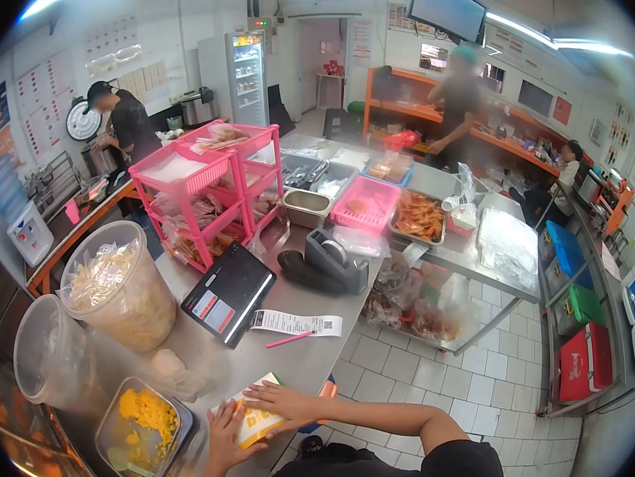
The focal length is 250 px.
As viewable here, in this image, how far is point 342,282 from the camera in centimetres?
66.0

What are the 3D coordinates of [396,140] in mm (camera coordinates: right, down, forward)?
(751, -934, 2105)

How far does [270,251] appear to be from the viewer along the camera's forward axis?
771mm

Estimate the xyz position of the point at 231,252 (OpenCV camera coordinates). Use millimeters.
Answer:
(-235, 37, 643)

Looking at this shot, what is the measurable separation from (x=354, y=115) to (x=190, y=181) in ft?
9.05

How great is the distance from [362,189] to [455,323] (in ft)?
3.03

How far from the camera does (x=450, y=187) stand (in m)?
0.99

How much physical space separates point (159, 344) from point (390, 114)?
10.045 feet

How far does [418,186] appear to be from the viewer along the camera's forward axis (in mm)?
1064

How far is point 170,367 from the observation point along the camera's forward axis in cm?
44.4

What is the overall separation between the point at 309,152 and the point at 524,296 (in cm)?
112.4

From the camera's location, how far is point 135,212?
1.48 m

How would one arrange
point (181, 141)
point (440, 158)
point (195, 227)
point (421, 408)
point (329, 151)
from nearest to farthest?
point (421, 408), point (195, 227), point (181, 141), point (329, 151), point (440, 158)

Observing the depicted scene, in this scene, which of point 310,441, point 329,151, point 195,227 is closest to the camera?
point 195,227

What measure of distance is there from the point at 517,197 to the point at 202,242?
9.029 feet

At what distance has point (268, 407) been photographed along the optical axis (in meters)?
0.37

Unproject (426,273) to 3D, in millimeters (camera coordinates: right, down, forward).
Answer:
(661, 209, 1372)

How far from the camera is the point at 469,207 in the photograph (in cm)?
79.9

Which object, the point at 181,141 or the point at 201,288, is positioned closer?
the point at 201,288

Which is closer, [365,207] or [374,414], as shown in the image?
[374,414]

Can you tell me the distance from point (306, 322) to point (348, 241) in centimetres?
29.2

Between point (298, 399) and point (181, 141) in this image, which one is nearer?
point (298, 399)

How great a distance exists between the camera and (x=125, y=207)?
151.0 cm
